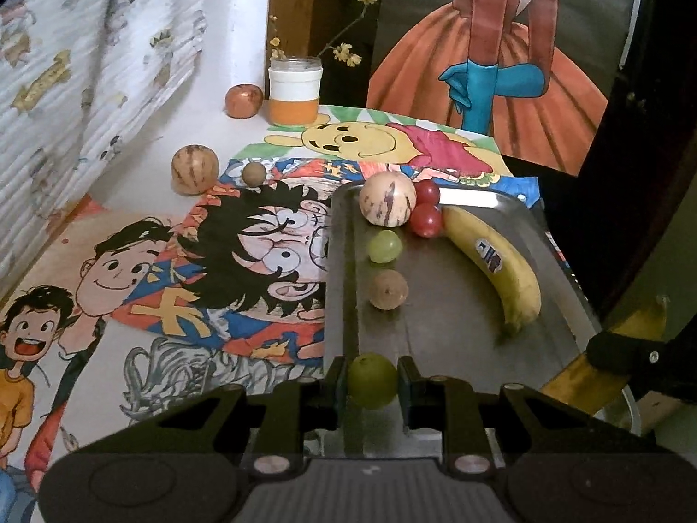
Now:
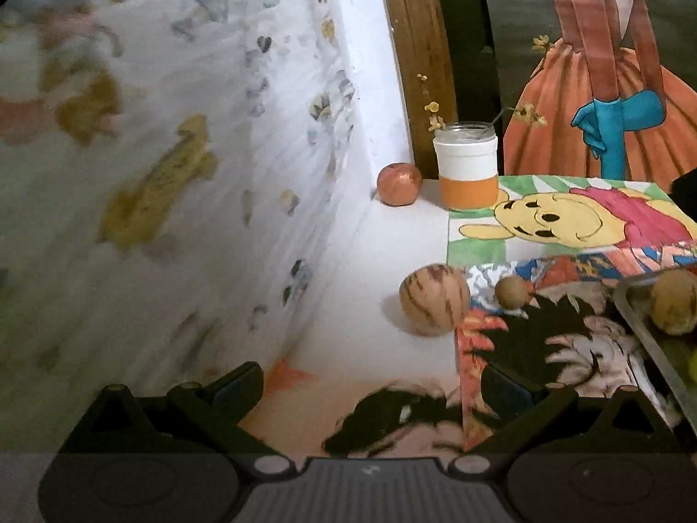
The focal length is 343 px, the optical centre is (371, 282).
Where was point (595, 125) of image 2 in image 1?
[464, 84]
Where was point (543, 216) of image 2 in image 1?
[343, 137]
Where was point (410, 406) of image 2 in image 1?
[149, 230]
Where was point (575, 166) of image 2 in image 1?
[436, 117]
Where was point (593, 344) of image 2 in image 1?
[293, 215]
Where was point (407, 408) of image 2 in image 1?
[147, 231]
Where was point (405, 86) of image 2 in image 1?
[269, 24]
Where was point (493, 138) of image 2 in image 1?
[318, 69]
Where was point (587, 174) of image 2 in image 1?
[446, 126]
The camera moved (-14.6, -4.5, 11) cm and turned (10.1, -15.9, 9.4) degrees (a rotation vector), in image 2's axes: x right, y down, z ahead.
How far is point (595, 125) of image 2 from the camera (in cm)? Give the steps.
Same point in image 1: (464, 84)
Lens distortion: too large to triangulate
Estimated depth ~ 54.9 cm
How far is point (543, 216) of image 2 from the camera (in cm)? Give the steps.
Same point in image 1: (343, 137)
Lens distortion: too large to triangulate
Estimated depth ~ 37.8 cm
